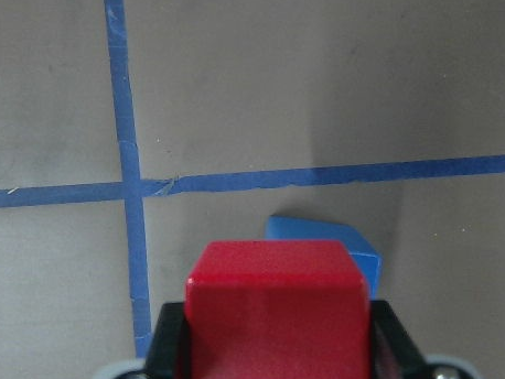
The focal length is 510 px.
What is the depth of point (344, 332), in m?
0.14
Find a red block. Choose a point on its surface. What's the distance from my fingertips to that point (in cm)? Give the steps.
Where the fingertips would meet: at (273, 328), depth ~ 16.0 cm
Red block: at (276, 310), depth ~ 14.1 cm
Forward = object depth - fingertip depth = 14.1 - 16.0 = -1.9 cm
Right of the fingertips ~ -0.1 cm
Down from the fingertips ~ -1.2 cm
Distance = sqrt(forward**2 + right**2 + down**2) = sqrt((-1.9)**2 + (-0.1)**2 + (-1.2)**2) = 2.2 cm
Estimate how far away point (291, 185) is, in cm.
27.9
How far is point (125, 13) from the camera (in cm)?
26.7
